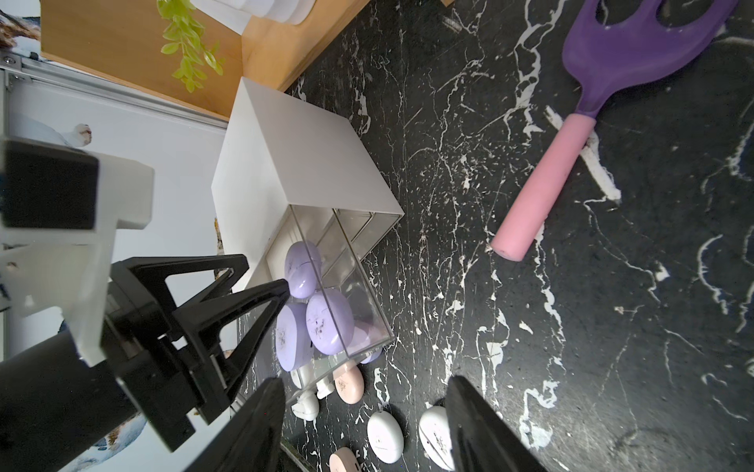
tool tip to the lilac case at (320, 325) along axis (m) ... 0.09
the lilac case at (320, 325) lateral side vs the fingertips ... left
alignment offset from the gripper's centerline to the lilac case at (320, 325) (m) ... 0.04 left, 0.06 down
